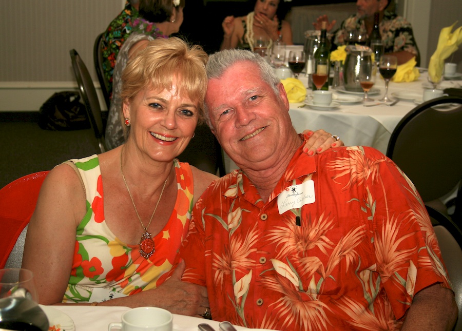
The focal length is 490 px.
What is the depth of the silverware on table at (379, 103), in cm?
307.4
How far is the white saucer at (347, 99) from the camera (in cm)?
309.7
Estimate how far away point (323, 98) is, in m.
2.906
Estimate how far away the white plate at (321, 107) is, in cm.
287.9
